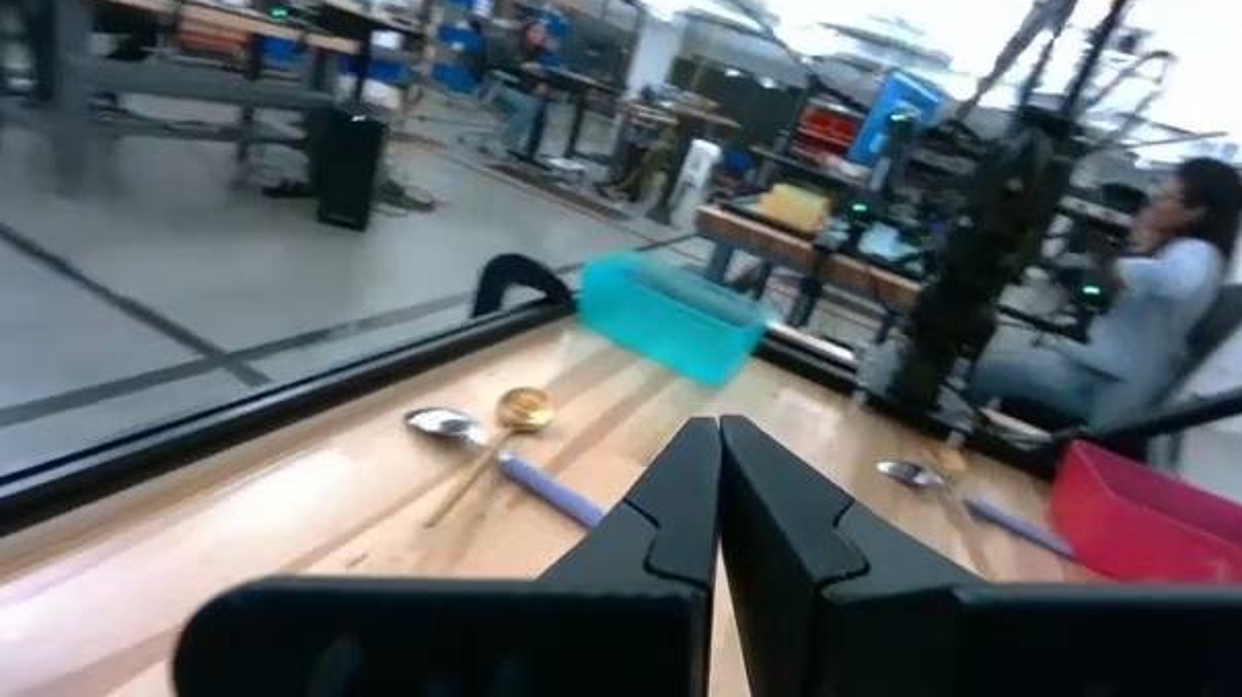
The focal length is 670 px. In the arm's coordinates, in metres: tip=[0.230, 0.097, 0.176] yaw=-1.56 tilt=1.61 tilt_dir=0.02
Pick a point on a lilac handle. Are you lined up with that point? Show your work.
Lilac handle: at (527, 480)
Where the gripper would land if lowered vertically: below the picture
Error right in the picture ≈ -0.044 m
Error up in the picture ≈ 0.263 m
Picture right, in the arm's axes = (cos(yaw), sin(yaw)) = (cos(-1.56), sin(-1.56)) = (0.011, -1.000)
Picture up, in the arm's axes = (-sin(yaw), cos(yaw)) = (1.000, 0.011)
Move = error right × picture right + error up × picture up = -0.044 × (0.011, -1.000) + 0.263 × (1.000, 0.011) = (0.263, 0.047) m
Goal = tip + move = (0.230, 0.097) + (0.263, 0.047) = (0.493, 0.144) m
Distance to move = √(0.263² + 0.047²) = 0.267 m
Lined up (within 0.02 m)? 0.267 ≥ 0.02, so no
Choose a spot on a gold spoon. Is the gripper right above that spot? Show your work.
Gold spoon: at (523, 406)
Where the gripper would land if lowered vertically: below the picture
Error right in the picture ≈ -0.065 m
Error up in the picture ≈ 0.342 m
Picture right, in the arm's axes = (cos(yaw), sin(yaw)) = (cos(-1.56), sin(-1.56)) = (0.011, -1.000)
Picture up, in the arm's axes = (-sin(yaw), cos(yaw)) = (1.000, 0.011)
Move = error right × picture right + error up × picture up = -0.065 × (0.011, -1.000) + 0.342 × (1.000, 0.011) = (0.341, 0.069) m
Goal = tip + move = (0.230, 0.097) + (0.341, 0.069) = (0.571, 0.166) m
Distance to move = √(0.341² + 0.069²) = 0.348 m
Lined up (within 0.02 m)? 0.348 ≥ 0.02, so no
